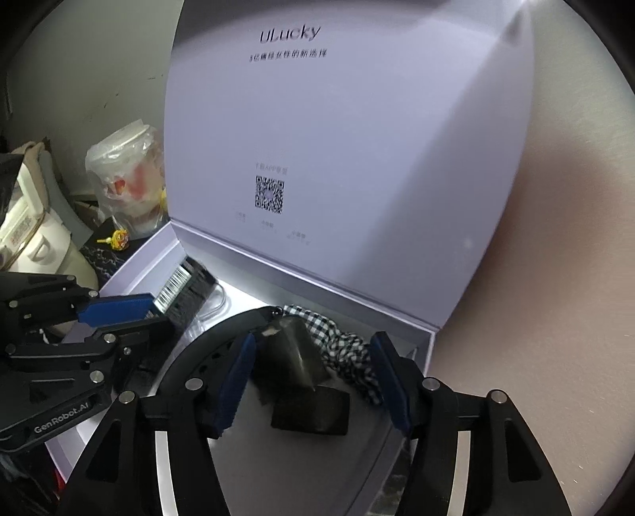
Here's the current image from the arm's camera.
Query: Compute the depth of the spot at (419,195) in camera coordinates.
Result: 93 mm
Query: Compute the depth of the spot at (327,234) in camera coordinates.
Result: 124 mm
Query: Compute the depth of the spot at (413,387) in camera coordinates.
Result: 75 mm
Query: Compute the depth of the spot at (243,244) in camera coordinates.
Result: 157 mm
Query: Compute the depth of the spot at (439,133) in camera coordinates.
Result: 76 mm
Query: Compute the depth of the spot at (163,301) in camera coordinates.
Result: 132 mm
